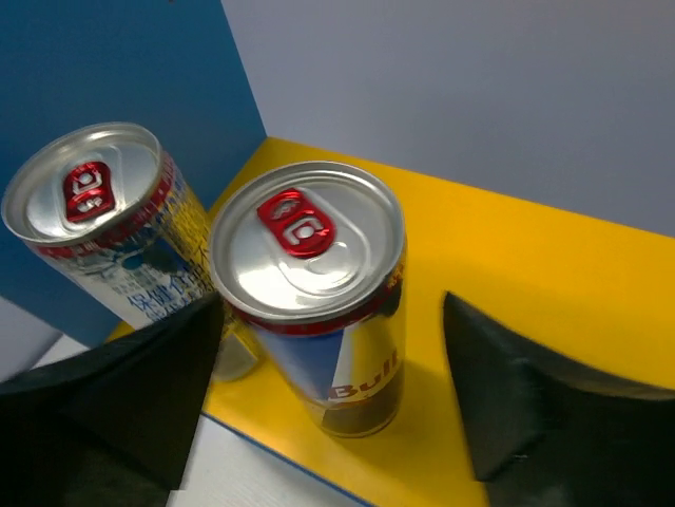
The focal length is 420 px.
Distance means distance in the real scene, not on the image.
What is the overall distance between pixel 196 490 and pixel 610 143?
52.2 cm

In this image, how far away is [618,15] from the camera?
0.878 ft

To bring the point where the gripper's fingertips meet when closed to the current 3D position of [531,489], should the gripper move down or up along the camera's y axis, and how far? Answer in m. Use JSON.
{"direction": "down", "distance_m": 0.027}

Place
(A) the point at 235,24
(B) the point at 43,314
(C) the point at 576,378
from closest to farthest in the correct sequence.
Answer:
1. (C) the point at 576,378
2. (B) the point at 43,314
3. (A) the point at 235,24

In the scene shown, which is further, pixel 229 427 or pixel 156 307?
pixel 229 427

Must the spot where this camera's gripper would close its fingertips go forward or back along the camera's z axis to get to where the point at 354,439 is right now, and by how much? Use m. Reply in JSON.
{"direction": "forward", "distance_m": 0.049}

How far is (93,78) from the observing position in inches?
7.57

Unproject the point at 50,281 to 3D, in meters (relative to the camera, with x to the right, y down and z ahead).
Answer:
(-0.149, 0.015, 0.206)

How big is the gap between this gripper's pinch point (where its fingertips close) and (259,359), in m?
0.094

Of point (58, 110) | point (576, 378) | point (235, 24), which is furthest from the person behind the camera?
point (235, 24)

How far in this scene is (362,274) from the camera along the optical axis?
0.333ft

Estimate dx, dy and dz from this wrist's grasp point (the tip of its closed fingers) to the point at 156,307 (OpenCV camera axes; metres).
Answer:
(-0.065, 0.002, 0.003)

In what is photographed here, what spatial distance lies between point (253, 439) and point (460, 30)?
0.323m

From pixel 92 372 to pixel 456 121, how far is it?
379 mm

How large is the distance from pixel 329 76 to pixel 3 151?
31.6cm

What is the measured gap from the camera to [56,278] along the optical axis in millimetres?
208

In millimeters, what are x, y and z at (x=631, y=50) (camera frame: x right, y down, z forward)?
(194, -137, 279)

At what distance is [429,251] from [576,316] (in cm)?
8.5

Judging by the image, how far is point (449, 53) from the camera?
343 millimetres

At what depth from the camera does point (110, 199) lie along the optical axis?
12.2 centimetres

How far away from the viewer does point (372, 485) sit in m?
0.187

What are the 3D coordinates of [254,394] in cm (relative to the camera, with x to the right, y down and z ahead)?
(-4.8, 7.5, 21.7)

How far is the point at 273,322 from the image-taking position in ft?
0.328

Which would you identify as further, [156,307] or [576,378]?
[156,307]

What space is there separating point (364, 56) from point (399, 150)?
108 millimetres

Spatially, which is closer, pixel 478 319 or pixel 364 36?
pixel 478 319

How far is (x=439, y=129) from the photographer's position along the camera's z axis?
0.409 metres
